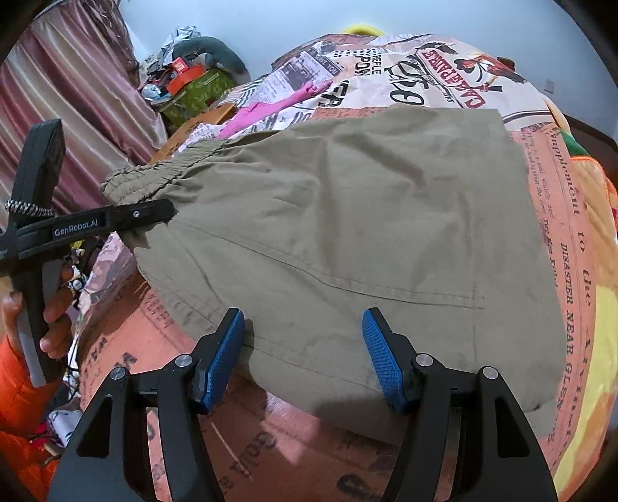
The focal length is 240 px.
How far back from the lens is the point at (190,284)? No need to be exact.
13 centimetres
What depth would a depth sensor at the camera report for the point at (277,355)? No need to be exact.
11 centimetres
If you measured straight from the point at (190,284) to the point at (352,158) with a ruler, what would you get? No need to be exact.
15 centimetres
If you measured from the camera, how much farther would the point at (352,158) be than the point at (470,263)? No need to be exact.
6 centimetres
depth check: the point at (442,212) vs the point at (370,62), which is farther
the point at (370,62)
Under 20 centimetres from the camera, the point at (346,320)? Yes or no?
yes
